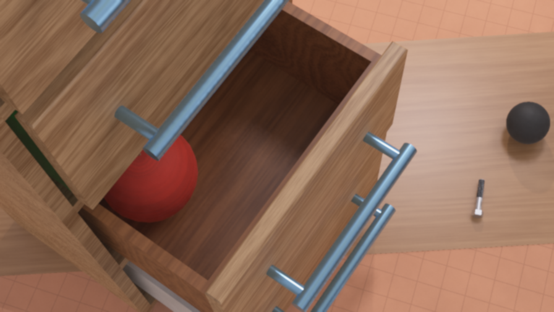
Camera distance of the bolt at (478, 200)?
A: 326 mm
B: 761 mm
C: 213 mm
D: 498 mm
B
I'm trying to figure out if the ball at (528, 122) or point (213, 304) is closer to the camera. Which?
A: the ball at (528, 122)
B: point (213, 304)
B
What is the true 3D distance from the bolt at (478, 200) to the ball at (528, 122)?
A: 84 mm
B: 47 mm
A
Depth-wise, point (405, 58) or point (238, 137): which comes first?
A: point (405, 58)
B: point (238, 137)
A
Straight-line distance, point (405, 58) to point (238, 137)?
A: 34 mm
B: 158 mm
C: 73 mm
B
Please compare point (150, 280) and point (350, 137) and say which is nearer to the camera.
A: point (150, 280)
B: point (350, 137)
B
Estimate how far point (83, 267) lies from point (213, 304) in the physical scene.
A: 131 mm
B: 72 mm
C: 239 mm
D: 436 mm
C
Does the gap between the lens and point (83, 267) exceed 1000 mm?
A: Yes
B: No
B
